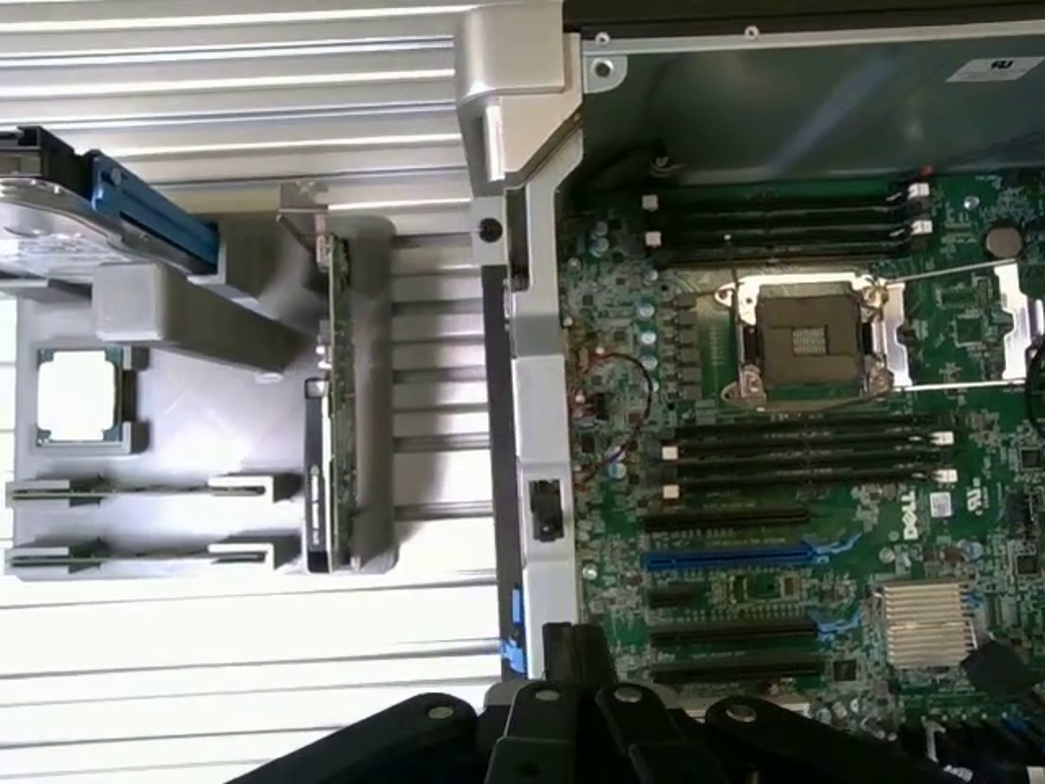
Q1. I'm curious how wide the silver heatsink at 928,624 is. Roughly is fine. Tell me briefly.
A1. Close to 46 mm.

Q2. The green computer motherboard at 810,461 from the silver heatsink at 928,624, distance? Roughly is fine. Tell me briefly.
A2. 107 mm or so.

